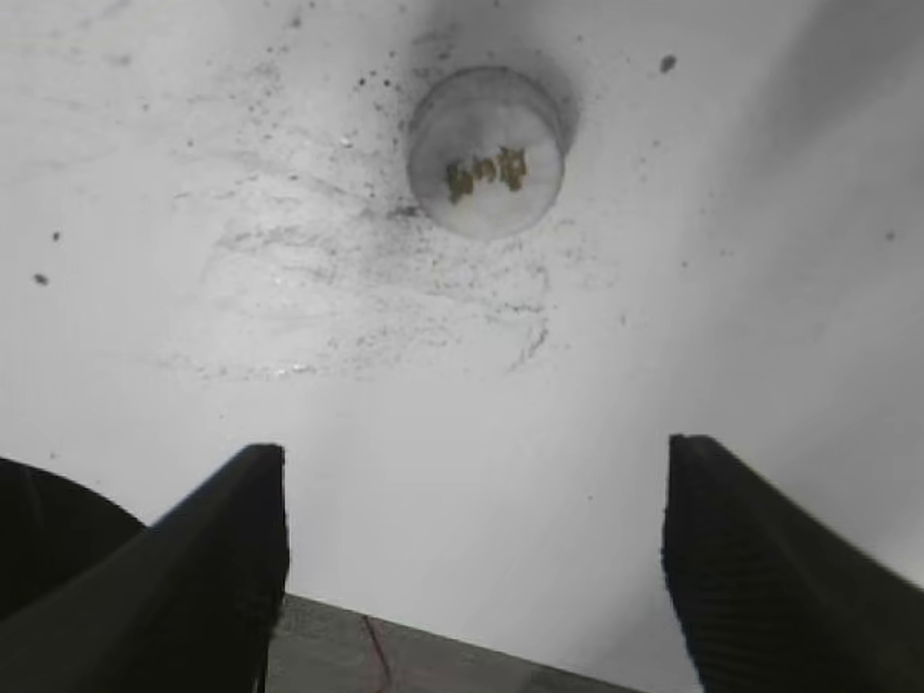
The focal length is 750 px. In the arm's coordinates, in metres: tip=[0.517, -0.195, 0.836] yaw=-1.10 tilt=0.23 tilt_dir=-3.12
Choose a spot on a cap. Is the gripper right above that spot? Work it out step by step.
Cap: pixel (485, 150)
Spot straight below the gripper: (500, 302)
Gap right in the picture ≈ -0.002 m
Gap up in the picture ≈ 0.040 m
Picture right, in the arm's axes = (cos(yaw), sin(yaw)) = (cos(-1.10), sin(-1.10)) = (0.454, -0.891)
Picture up, in the arm's axes = (-sin(yaw), cos(yaw)) = (0.891, 0.454)
Move = gap right × picture right + gap up × picture up = -0.002 × (0.454, -0.891) + 0.040 × (0.891, 0.454) = (0.035, 0.020) m
Target = tip + move = (0.517, -0.195) + (0.035, 0.020) = (0.552, -0.175) m
Distance to move = √(0.035² + 0.020²) = 0.040 m
Lined up (within 0.02 m)? 0.040 ≥ 0.02, so no
